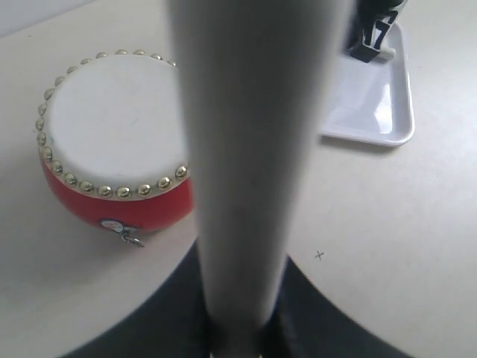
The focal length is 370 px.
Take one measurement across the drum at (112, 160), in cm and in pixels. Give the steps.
Real span ≈ 14.4 cm
Endpoints: (100, 53), (122, 237)
Apparent span = √((122 - 100)² + (237 - 53)²) = 185 px
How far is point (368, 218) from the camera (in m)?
0.369
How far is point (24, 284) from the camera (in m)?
0.305
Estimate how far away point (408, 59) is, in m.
0.465
